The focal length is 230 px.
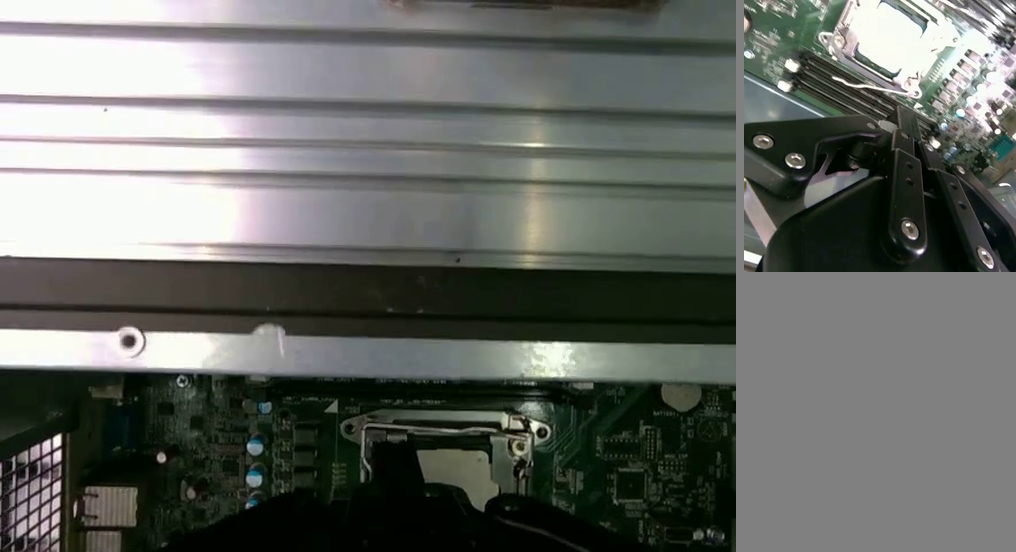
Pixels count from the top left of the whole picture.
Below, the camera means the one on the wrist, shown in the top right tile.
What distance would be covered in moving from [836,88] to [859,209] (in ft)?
0.526

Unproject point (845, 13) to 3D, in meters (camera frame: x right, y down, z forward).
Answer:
(-0.027, -0.096, 0.176)

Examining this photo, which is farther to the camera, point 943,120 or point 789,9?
point 943,120

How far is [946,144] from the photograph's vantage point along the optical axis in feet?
0.796

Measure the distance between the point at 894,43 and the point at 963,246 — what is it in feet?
0.526

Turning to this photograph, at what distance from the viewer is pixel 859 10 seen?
0.174m

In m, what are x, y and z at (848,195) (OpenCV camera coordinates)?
(-0.011, 0.020, 0.077)

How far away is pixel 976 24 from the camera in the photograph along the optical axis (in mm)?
179

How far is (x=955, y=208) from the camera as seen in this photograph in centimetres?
8.1

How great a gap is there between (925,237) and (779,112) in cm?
17.2

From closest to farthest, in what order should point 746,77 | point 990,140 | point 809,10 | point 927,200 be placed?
point 927,200 < point 809,10 < point 746,77 < point 990,140

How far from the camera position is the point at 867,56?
0.191 metres

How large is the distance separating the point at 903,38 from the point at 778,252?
17.2 centimetres

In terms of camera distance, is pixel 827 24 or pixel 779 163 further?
pixel 827 24

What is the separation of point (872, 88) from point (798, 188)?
0.500ft

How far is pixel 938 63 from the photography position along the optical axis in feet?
0.649

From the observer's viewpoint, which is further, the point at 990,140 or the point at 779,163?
the point at 990,140

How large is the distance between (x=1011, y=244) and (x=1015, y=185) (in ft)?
0.476

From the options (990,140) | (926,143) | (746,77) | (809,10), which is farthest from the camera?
(990,140)

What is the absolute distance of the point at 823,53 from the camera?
198 millimetres

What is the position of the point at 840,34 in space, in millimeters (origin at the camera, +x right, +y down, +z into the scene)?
(-32, -83, 184)

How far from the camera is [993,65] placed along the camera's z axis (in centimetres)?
19.7

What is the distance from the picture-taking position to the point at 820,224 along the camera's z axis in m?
0.063
